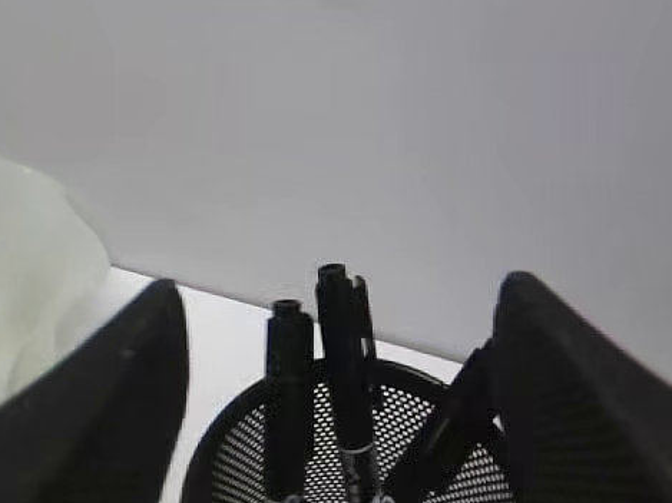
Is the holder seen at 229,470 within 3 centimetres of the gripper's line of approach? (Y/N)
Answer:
N
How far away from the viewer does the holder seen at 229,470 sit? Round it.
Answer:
That's 18 centimetres.
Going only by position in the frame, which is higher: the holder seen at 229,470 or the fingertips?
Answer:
In the frame, the fingertips appear higher than the holder seen at 229,470.
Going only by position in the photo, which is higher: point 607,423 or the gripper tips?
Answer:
The gripper tips are higher in the photo.
